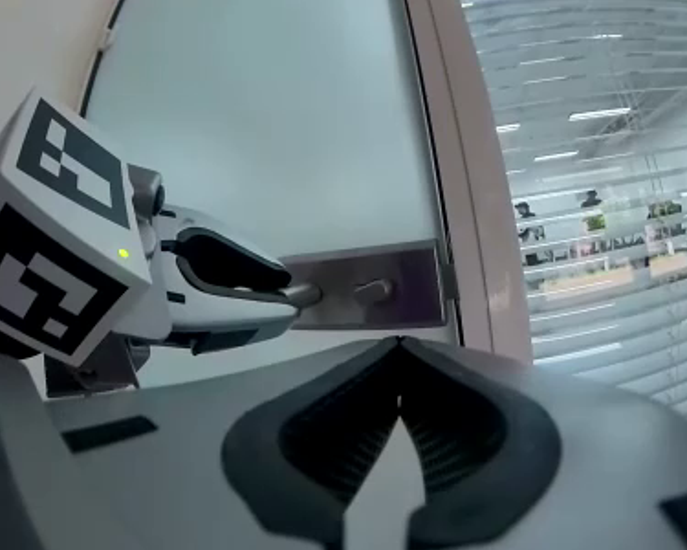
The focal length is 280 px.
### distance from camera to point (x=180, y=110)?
Point (x=180, y=110) lies at roughly 37.7 centimeters from the camera.

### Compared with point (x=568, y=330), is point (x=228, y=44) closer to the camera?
nope

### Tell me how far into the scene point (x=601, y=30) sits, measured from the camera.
The camera is separated from point (x=601, y=30) by 12.7 centimeters.

